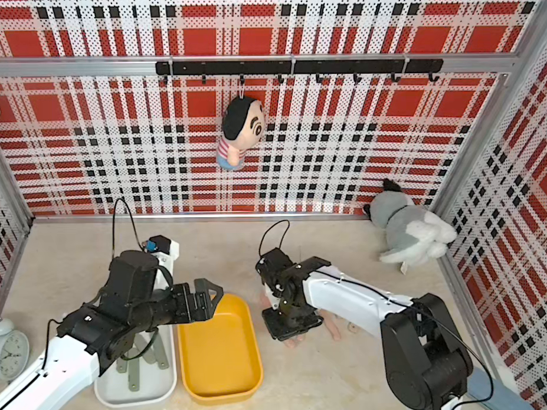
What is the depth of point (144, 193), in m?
1.238
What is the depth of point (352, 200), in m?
1.255
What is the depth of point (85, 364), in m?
0.522
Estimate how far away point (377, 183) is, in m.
1.213
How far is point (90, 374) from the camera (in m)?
0.534
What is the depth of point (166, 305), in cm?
68.1
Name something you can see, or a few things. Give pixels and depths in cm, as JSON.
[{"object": "grey white plush toy", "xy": [415, 235], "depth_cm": 104.1}]
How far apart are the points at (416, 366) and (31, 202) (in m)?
1.085
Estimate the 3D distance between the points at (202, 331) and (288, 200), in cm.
50.1
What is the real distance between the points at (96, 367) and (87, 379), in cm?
1.8
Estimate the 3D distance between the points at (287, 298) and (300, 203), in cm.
59.3
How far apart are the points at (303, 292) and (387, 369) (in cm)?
18.8
